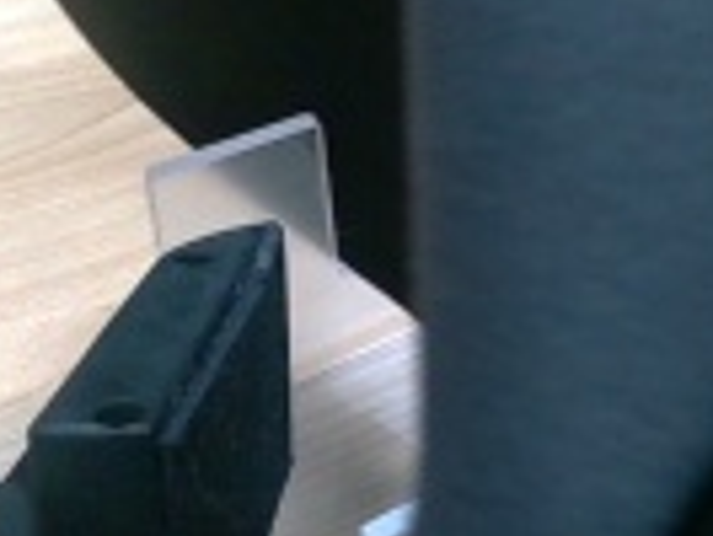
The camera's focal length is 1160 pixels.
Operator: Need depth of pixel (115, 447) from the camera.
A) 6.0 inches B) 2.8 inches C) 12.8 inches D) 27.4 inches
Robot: B) 2.8 inches
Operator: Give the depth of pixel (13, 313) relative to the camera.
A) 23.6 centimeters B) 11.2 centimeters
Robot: A) 23.6 centimeters
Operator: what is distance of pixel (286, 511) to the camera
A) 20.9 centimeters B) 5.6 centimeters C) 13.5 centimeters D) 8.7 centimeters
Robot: A) 20.9 centimeters
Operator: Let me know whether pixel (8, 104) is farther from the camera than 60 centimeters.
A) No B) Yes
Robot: A) No
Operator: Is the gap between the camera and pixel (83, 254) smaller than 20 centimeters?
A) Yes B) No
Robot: B) No
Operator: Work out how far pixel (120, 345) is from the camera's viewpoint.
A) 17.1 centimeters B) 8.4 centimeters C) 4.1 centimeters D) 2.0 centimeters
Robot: B) 8.4 centimeters
